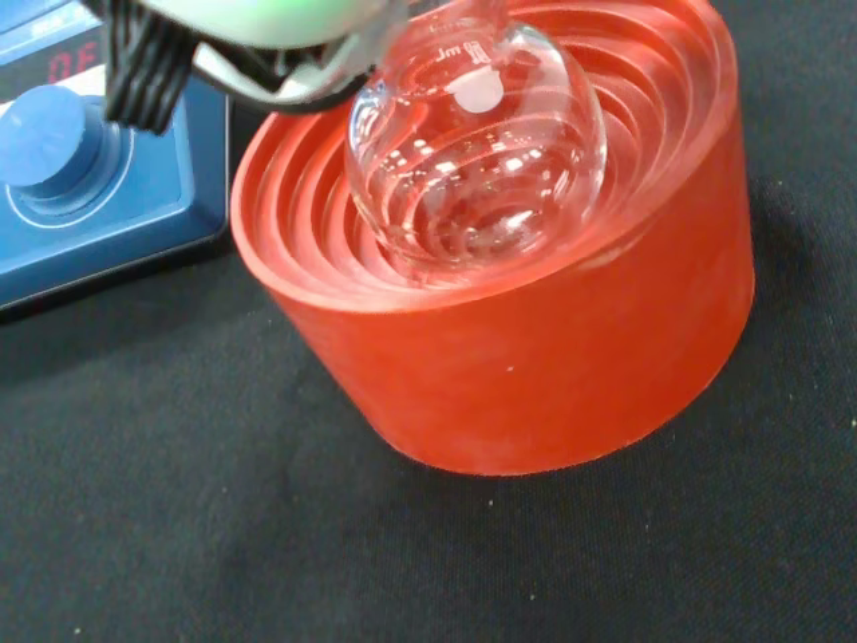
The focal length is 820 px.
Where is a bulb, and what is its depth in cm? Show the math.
Pixel: (477, 141)
Edge pixels: (347, 167), (599, 104)
Span in the image = √((599 - 347)² + (167 - 104)²) = 260 px
Real span ≈ 4.8 cm
Distance = focal length × real span / span in the image = 820 × 4.8 / 260 = 15.1 cm
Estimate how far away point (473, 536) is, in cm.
15.0
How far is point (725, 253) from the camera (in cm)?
13.9
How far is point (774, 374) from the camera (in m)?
0.150
